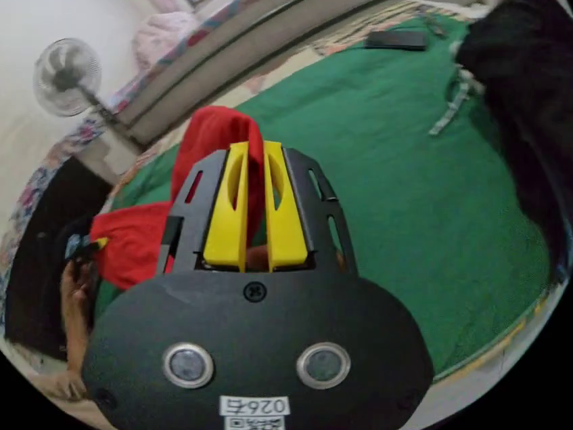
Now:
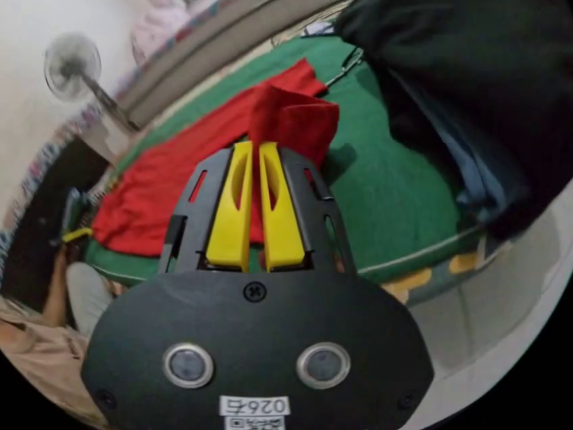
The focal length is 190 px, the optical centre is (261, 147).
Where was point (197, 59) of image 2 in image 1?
[212, 66]
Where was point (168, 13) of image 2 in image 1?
[174, 17]
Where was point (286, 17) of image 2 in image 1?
[314, 20]
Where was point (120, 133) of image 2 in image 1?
[124, 150]
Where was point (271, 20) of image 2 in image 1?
[298, 23]
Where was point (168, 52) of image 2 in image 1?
[178, 59]
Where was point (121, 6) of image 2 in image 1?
[123, 10]
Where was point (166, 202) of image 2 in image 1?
hidden
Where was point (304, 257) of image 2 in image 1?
on the gripper
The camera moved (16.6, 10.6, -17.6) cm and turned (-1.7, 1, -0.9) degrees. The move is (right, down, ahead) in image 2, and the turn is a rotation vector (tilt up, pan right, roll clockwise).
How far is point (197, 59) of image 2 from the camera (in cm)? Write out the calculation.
Match in image 1: (212, 66)
Lens distortion: too large to triangulate
Depth by eye ≈ 142.6 cm
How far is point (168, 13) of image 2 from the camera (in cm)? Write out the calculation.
Match in image 1: (174, 17)
Lens distortion: too large to triangulate
Depth by eye ≈ 224.0 cm
